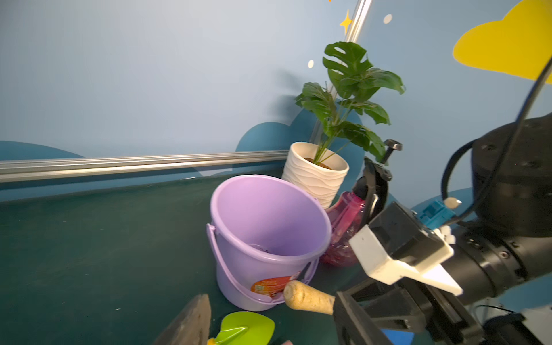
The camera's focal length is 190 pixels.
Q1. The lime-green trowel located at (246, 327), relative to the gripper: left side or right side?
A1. Left

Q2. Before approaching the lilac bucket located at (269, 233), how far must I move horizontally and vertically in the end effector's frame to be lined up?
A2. Left by 0.7 centimeters, then down by 20.3 centimeters

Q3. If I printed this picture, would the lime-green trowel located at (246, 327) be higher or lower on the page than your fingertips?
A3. Lower

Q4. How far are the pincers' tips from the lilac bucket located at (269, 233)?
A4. About 35.5 centimeters

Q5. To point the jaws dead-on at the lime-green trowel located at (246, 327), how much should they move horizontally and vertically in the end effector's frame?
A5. Left by 4.2 centimeters, then down by 24.4 centimeters

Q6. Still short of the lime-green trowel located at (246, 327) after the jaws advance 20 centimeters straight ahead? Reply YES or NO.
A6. NO

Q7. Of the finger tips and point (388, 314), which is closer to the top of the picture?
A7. The finger tips

